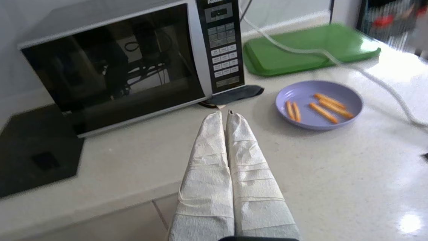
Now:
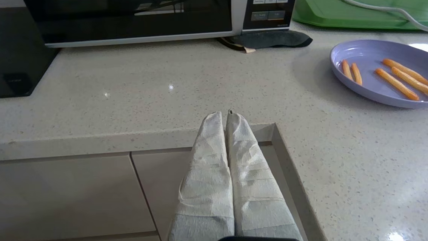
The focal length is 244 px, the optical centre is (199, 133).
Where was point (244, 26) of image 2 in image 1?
[213, 91]
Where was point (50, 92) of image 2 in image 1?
[89, 170]
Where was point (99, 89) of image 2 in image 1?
[122, 161]
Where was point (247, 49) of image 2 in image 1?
[218, 106]
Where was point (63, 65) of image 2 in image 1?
[92, 148]
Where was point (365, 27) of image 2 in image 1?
[301, 69]
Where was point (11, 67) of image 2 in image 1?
[55, 156]
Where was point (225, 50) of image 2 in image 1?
[204, 109]
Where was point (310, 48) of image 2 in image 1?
[264, 94]
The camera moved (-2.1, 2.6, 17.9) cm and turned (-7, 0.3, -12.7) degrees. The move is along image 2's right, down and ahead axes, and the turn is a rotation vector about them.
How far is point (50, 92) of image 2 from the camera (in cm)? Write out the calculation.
Same point in image 1: (89, 170)
Lens distortion: small
With the camera's turn undone = (89, 170) rotated by (7, -0.3, 12.7) degrees = (86, 115)
Parallax in x = 86 − 50 = 36 px
Pixels from centre = 86 − 199 = -113 px
Depth = (focal length × move right − pixels from centre × move ahead) ÷ parallax = (244 × (-2.1) − (-113) × 17.9) ÷ 36 = (-512.4 − (-2022.7)) ÷ 36 = 1510.3 ÷ 36 = 42.0 cm
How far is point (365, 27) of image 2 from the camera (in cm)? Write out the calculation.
Same point in image 1: (301, 69)
Lens distortion: small
With the camera's turn undone = (301, 69) rotated by (7, -0.3, 12.7) degrees = (318, 62)
Parallax in x = 318 − 365 = -47 px
Pixels from centre = 318 − 199 = 119 px
Depth = (focal length × move right − pixels from centre × move ahead) ÷ parallax = (244 × (-2.1) − 119 × 17.9) ÷ (-47) = (-512.4 − 2130.1) ÷ (-47) = -2642.5 ÷ (-47) = 56.2 cm
